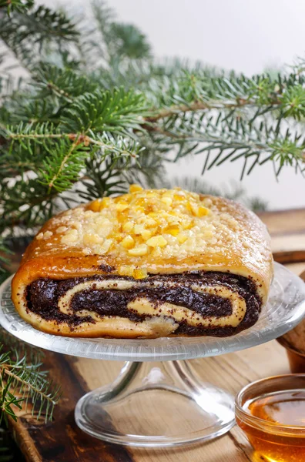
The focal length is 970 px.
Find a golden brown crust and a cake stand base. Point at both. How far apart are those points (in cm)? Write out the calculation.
Golden brown crust: at (181, 251), depth ≈ 54.5 cm
Cake stand base: at (155, 406), depth ≈ 59.8 cm
Offset in the image plane ≈ 9.8 cm
Depth offset = 59.8 − 54.5 = 5.3 cm
Total distance = √(offset in the image plane² + depth offset²) = √(9.8² + 5.3²) = 11.1 cm
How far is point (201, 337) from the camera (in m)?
0.547
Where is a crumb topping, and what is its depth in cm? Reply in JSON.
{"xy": [145, 226], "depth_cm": 55.9}
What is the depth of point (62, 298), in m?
0.545
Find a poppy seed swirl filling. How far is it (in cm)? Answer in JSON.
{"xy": [151, 301], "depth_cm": 53.9}
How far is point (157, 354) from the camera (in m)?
0.523
